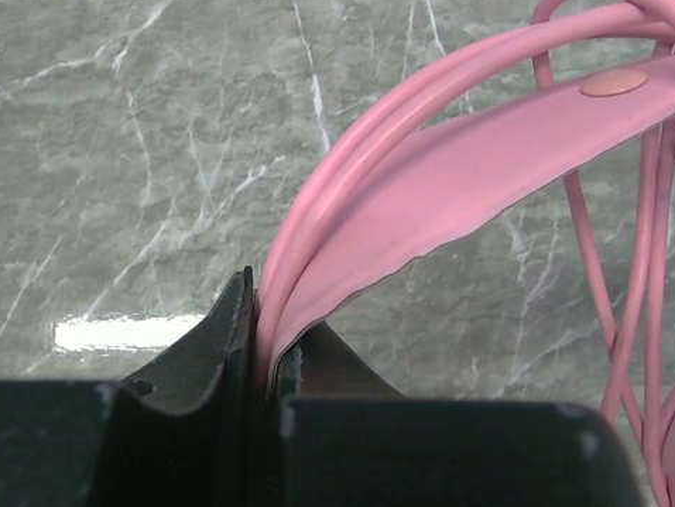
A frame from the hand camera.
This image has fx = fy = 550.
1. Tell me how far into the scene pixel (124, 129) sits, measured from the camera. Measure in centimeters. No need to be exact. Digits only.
37
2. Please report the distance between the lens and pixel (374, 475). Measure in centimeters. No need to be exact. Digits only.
3
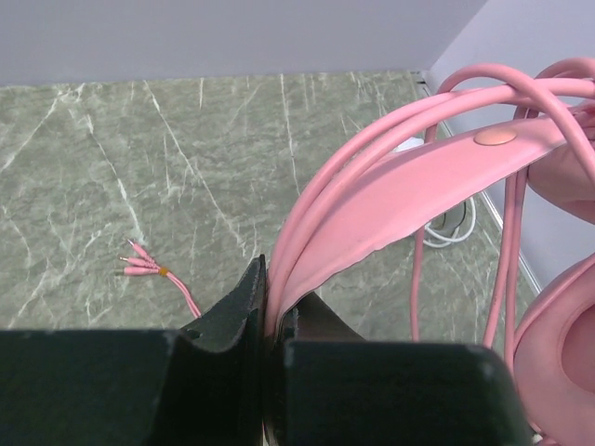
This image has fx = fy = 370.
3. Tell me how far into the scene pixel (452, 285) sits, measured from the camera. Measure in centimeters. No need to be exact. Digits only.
62
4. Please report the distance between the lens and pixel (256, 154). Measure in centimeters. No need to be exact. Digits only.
59
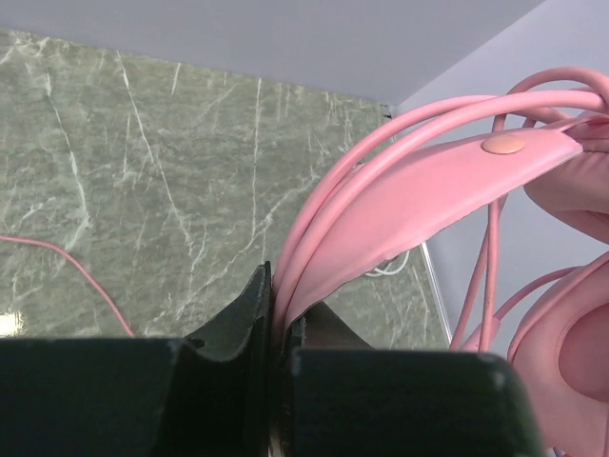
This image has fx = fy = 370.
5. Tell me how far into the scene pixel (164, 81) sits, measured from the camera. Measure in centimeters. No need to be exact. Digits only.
58
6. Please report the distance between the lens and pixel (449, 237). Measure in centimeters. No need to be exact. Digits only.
85
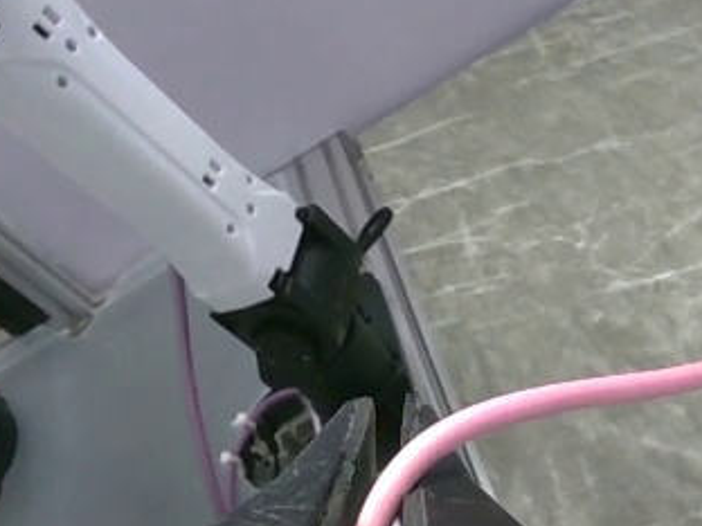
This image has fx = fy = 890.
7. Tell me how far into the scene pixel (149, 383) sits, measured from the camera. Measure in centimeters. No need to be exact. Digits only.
74
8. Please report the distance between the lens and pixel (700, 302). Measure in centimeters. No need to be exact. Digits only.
52
